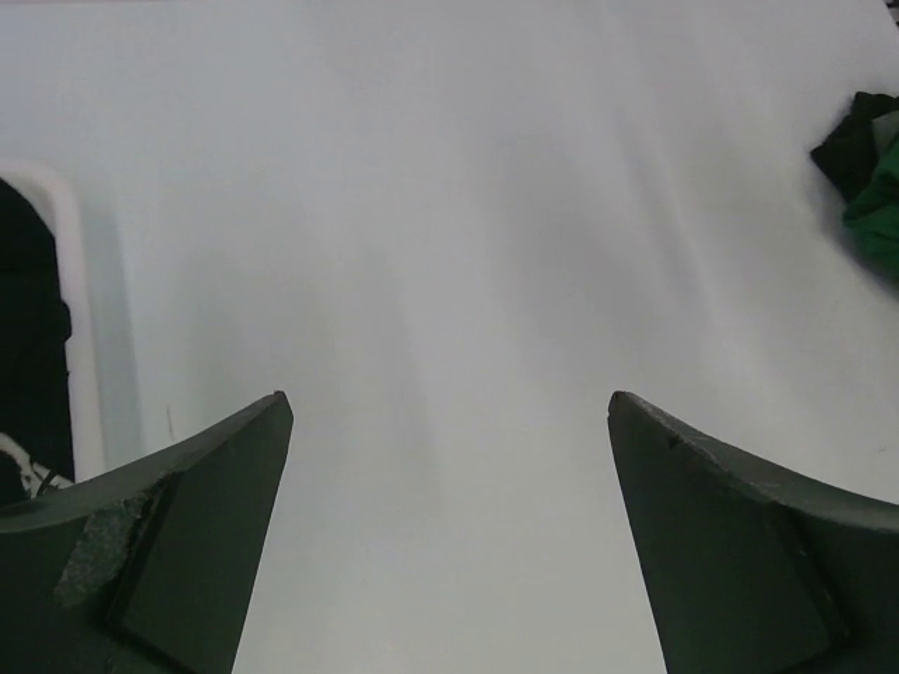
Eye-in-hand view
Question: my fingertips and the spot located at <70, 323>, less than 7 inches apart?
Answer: no

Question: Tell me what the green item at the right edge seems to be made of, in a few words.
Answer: Fabric or cloth

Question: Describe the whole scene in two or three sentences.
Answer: Two dark gripper fingers reach in from the bottom corners over a mostly empty white surface. A white-rimmed container holding something black is partly visible on the left, and a crumpled green and dark item lies at the right edge.

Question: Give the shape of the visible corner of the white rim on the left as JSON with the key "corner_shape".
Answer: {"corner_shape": "rounded"}

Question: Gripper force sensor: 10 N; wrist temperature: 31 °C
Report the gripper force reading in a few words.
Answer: 10 N

